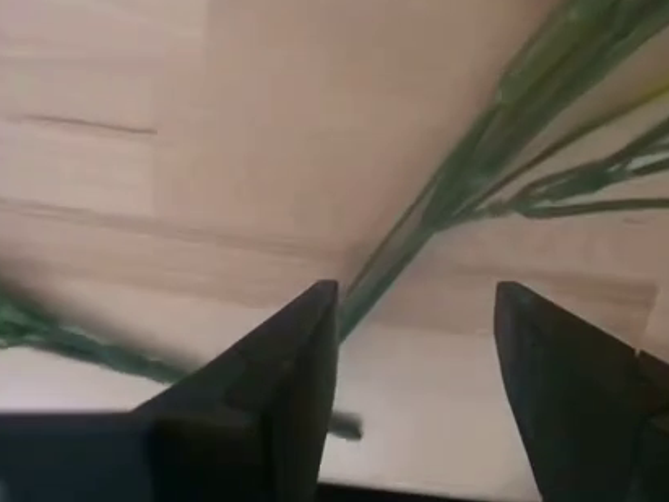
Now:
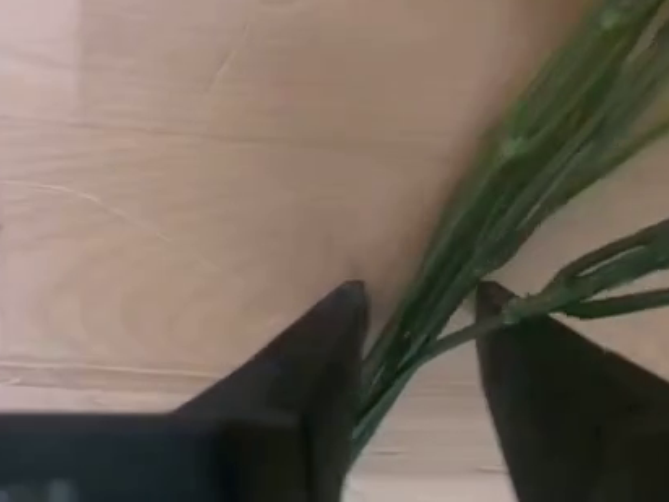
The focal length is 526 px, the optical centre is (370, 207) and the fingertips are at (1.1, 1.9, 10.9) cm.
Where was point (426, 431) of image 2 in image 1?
[430, 295]
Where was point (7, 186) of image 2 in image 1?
[159, 105]
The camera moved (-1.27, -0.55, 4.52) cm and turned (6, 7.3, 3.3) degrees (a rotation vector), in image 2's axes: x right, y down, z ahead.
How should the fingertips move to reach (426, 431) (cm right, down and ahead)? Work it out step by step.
Same point in image 1: (430, 295)
Lens distortion: small
Corrected for the turn = (430, 295) rotated by (-6, -7.3, -3.3) degrees = (370, 350)
Disparity in y = 350 - 431 = -81 px
Pixels from centre = 350 - 207 = 143 px
Depth = (focal length * move down - pixels from centre * move ahead) / disparity = (526 * (-0.55) - 143 * 4.52) / (-81) = (-289.3 - 646.36) / (-81) = -935.66 / (-81) = 11.6 cm
Right of the camera = (x - centre x) * depth / focal length = (426 - 370) * 11.6 / 526 = 1.2 cm
Down from the camera = (y - centre y) * depth / focal length = (431 - 207) * 11.6 / 526 = 4.9 cm
Offset = (right, down, depth) - fingertips = (1.2, 4.9, 11.6) - (1.1, 1.9, 10.9) = (0.1, 3.0, 0.7) cm
Would the fingertips close on that exact spot? no
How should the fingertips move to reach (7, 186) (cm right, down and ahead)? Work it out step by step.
Same point in image 1: (159, 105)
Lens distortion: small
Corrected for the turn = (159, 105) rotated by (-6, -7.3, -3.3) degrees = (76, 172)
Disparity in x = 76 - 7 = 69 px
Pixels from centre = 76 - 370 = -294 px
Depth = (focal length * move right - pixels from centre * move ahead) / disparity = (526 * (-1.27) - (-294) * 4.52) / 69 = (-668.02 - (-1328.88)) / 69 = 660.86 / 69 = 9.6 cm
Right of the camera = (x - centre x) * depth / focal length = (7 - 370) * 9.6 / 526 = -6.6 cm
Down from the camera = (y - centre y) * depth / focal length = (186 - 207) * 9.6 / 526 = -0.4 cm
Offset = (right, down, depth) - fingertips = (-6.6, -0.4, 9.6) - (1.1, 1.9, 10.9) = (-7.7, -2.3, -1.3) cm
Would the fingertips close on that exact spot? no
